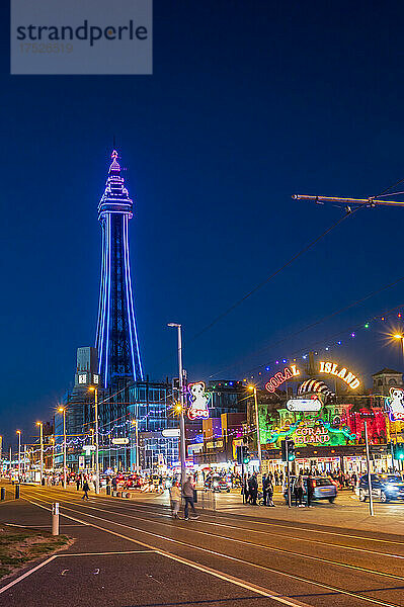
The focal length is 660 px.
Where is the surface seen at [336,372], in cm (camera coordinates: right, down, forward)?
(1231, 634, 6044)

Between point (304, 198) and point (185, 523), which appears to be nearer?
point (304, 198)

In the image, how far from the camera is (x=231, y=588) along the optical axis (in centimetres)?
1131

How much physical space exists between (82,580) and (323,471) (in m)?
60.0

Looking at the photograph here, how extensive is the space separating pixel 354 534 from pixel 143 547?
6.63m

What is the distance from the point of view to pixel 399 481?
38750 millimetres

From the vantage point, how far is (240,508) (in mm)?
35156

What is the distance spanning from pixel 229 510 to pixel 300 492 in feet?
12.6

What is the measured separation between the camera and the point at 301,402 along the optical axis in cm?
5272

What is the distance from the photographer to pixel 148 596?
10773 mm

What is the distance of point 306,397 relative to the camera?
68.2m

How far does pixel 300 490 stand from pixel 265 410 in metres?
45.4

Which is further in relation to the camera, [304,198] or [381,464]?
[381,464]

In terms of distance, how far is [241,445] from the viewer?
4834 centimetres

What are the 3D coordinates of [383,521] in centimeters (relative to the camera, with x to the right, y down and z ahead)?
(660, 795, 2409)

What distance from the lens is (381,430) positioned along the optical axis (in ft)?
223

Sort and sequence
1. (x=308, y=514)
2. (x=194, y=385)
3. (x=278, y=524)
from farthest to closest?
(x=194, y=385), (x=308, y=514), (x=278, y=524)

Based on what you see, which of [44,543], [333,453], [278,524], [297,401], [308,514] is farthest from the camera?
[333,453]

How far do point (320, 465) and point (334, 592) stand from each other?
62.6 metres

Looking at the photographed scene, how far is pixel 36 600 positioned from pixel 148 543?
27.2 ft

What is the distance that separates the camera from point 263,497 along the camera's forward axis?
119 ft

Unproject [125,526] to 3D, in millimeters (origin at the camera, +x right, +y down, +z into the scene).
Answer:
(-2940, 8529, 25266)

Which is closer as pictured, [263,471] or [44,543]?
[44,543]
